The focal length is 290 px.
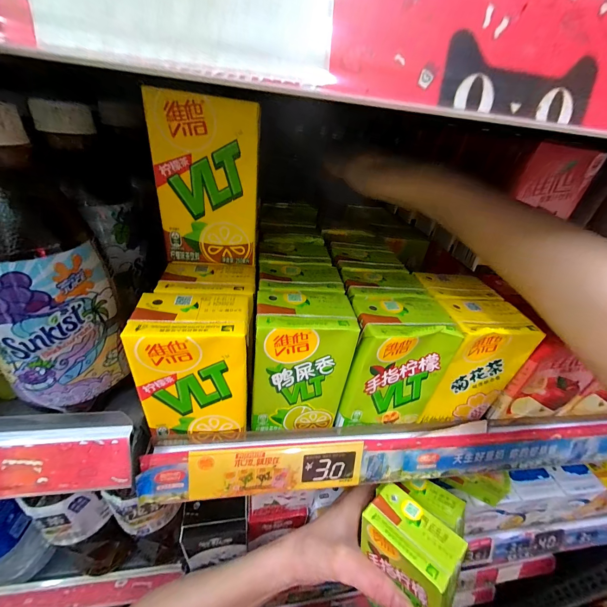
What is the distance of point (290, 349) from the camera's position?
17.7 centimetres

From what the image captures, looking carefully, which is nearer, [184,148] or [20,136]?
[20,136]

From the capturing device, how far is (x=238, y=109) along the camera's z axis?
16.4 cm

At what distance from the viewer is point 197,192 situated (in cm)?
18.9

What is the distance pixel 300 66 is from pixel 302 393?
17.8cm

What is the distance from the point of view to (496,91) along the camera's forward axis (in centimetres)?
8.8

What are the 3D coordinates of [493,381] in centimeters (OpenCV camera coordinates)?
(14.7, 6.0, 22.1)

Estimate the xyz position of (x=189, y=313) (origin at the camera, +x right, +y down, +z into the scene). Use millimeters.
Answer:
(-66, 6, 166)

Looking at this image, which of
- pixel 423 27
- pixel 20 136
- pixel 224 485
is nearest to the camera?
pixel 423 27

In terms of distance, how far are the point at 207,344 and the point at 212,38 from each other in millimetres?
126

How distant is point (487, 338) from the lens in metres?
0.197

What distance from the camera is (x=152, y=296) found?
0.575ft

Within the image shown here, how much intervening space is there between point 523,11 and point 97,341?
0.229 m

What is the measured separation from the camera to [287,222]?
32.8 cm

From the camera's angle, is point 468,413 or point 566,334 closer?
point 566,334

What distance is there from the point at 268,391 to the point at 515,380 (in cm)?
19.3

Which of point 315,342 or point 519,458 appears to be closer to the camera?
point 315,342

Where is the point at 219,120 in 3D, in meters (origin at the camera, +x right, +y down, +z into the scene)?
(-0.049, -0.107, 0.167)

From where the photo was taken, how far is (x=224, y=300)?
0.589 feet

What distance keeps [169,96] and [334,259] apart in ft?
0.524

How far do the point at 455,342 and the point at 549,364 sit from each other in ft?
0.317

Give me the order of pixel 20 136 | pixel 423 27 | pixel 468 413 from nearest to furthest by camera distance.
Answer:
pixel 423 27, pixel 20 136, pixel 468 413

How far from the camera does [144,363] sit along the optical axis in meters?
0.158
